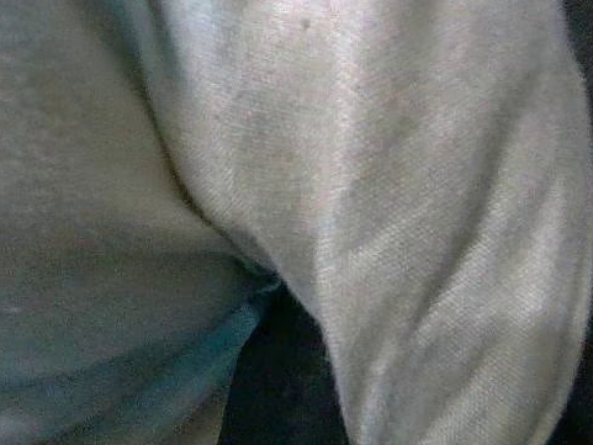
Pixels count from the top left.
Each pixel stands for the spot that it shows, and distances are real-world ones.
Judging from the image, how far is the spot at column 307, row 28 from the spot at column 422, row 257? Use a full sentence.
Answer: The segment joining the spot at column 307, row 28 and the spot at column 422, row 257 has a length of 0.029 metres.
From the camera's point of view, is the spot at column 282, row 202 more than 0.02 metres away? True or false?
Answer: true
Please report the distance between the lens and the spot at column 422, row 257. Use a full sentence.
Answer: The spot at column 422, row 257 has a depth from the camera of 0.057 metres.
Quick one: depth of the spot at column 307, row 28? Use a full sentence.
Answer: The spot at column 307, row 28 appears at a camera distance of 0.055 metres.
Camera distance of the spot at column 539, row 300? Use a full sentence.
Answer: Along the camera's viewing axis, the spot at column 539, row 300 is 0.059 metres out.
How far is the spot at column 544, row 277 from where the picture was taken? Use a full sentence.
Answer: The distance from the camera to the spot at column 544, row 277 is 0.059 metres.
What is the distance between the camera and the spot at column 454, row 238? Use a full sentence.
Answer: The depth of the spot at column 454, row 238 is 0.057 metres.
